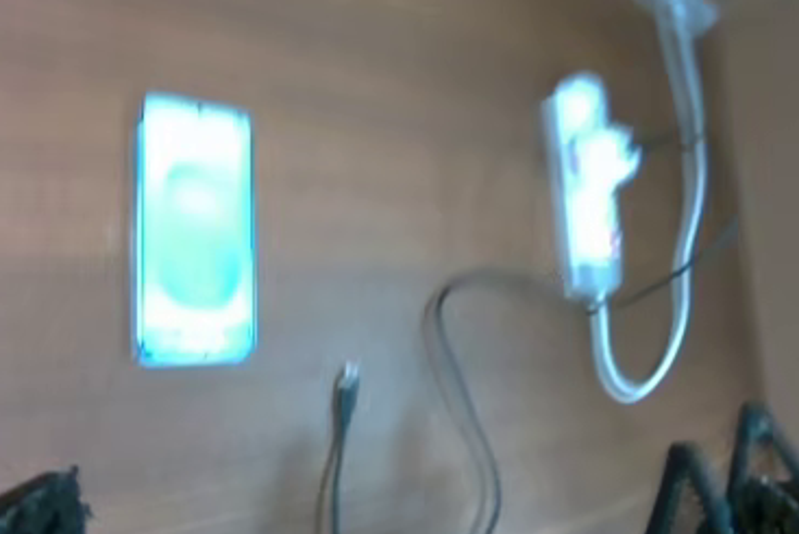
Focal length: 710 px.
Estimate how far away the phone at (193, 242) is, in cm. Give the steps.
True span ≈ 15.4 cm
Edge pixels: (193, 101), (193, 365)
Span in pixels = 365 - 101 = 264 px
Distance = focal length × true span / span in pixels = 710 × 15.4 / 264 = 41.4 cm
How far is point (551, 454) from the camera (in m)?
0.61
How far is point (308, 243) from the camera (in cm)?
46.7
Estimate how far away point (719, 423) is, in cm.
83.4
